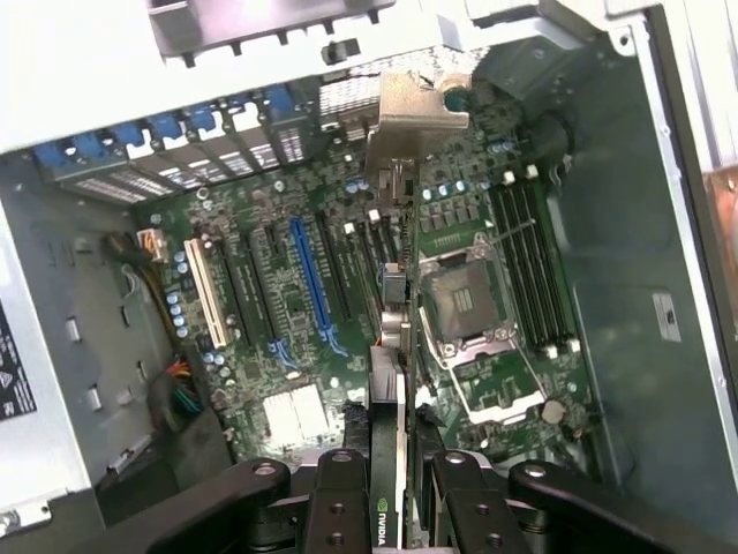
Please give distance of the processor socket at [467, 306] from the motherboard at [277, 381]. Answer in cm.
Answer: ~16.7 cm
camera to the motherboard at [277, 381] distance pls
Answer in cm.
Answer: ~36.7 cm
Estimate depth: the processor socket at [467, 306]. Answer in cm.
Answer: ~37.7 cm
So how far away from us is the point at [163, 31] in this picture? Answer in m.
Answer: ~0.353 m
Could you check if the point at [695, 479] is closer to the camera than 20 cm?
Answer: No
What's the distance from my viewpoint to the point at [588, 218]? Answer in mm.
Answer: ~334 mm
